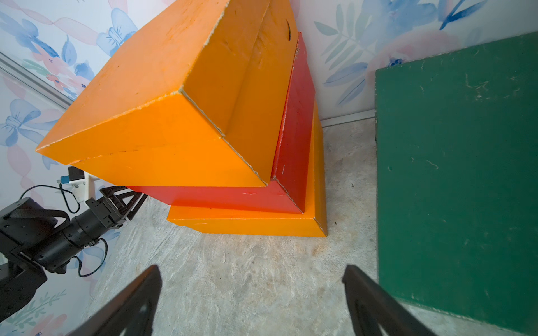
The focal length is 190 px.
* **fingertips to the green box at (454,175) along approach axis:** 13.4cm
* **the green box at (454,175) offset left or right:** right: 23.0cm
